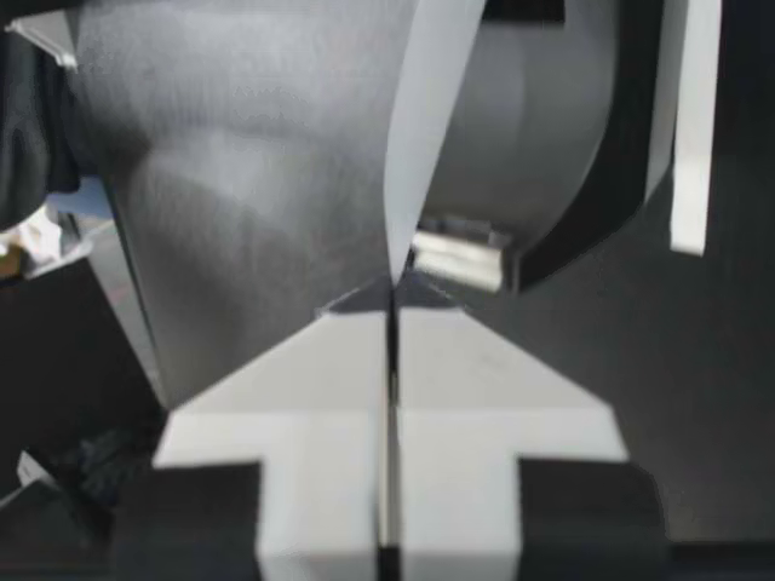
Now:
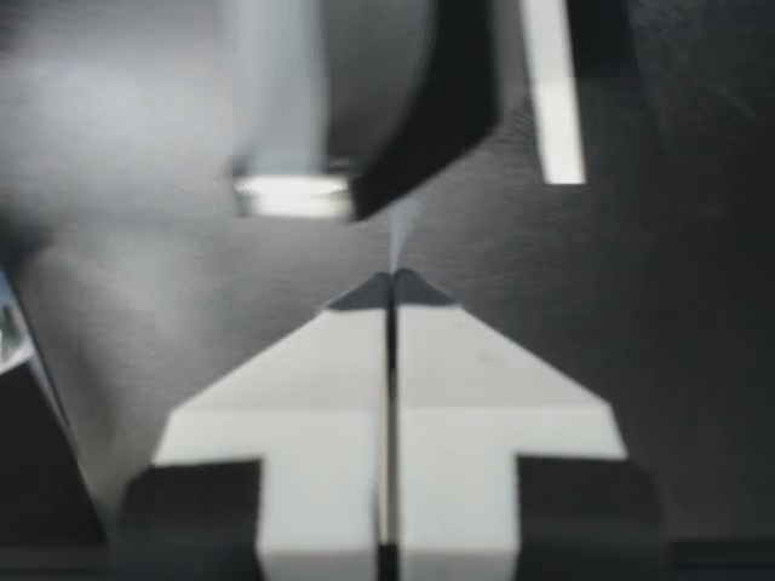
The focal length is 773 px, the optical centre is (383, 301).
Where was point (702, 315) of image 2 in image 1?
out of view
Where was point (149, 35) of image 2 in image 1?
[286, 30]
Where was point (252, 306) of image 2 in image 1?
[354, 286]
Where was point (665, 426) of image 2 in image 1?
[738, 463]
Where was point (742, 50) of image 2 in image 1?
out of view
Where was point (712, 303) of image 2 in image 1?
out of view
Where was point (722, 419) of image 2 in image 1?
out of view
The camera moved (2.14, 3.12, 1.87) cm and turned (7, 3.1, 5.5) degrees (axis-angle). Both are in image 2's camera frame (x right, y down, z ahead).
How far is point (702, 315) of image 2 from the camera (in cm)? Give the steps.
Match in image 1: out of view, so can't triangulate
Depth ≈ 18.1 cm
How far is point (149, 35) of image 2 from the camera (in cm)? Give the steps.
Match in image 1: (286, 30)
Lens distortion: small
Corrected for the turn = (286, 30) rotated by (-7, -3.1, -5.5) degrees = (227, 142)
Disparity in y = 142 - 35 = 107 px
Pixels from centre = 142 - 301 = -159 px
Depth = (focal length · move down - pixels from centre · move ahead) / disparity = (773 · 3.12 - (-159) · 1.87) / 107 = (2411.76 - (-297.33)) / 107 = 2709.09 / 107 = 25.3 cm
